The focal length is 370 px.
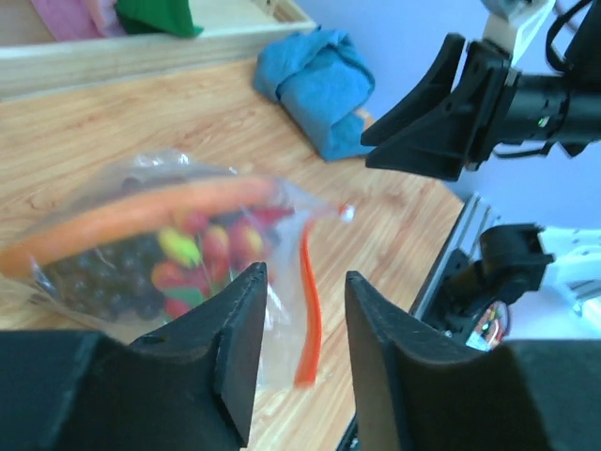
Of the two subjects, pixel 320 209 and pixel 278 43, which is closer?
pixel 320 209

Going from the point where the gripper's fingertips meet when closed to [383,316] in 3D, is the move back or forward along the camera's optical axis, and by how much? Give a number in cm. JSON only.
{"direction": "back", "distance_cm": 5.5}

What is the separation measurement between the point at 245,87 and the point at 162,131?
187 mm

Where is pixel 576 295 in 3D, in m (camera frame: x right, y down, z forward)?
(0.558, 0.138, 0.749)

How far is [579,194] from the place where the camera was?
26.75 inches

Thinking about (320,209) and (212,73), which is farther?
(212,73)

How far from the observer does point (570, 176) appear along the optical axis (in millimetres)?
674

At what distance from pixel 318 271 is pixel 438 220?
0.996ft

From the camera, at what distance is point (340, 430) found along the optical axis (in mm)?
365

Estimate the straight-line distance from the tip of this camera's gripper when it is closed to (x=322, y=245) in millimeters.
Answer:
340

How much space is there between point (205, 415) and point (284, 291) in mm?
358

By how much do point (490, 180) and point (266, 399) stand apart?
64.5 centimetres

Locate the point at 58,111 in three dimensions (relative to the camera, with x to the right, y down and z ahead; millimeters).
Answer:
(-277, -131, 406)

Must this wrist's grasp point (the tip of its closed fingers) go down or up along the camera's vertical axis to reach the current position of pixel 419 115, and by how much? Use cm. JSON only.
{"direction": "up", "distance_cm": 12.3}

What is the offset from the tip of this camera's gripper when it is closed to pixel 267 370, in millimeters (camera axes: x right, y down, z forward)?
(-38, 122, 213)

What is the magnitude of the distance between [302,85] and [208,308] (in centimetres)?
53.8

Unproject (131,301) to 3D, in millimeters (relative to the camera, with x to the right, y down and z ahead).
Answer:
(-130, 54, 272)

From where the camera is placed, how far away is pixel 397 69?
731 millimetres

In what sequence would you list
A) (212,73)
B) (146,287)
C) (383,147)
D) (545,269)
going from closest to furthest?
(146,287) < (383,147) < (545,269) < (212,73)

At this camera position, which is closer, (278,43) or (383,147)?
(383,147)

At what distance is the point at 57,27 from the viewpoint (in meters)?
0.449

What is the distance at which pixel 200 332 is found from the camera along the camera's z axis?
0.263 ft

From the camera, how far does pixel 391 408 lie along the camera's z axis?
0.211 ft

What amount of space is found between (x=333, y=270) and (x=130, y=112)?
32.4 cm

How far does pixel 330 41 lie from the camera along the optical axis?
60.8 centimetres

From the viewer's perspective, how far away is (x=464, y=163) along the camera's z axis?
0.315m

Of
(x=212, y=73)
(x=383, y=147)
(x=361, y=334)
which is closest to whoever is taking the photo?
(x=361, y=334)
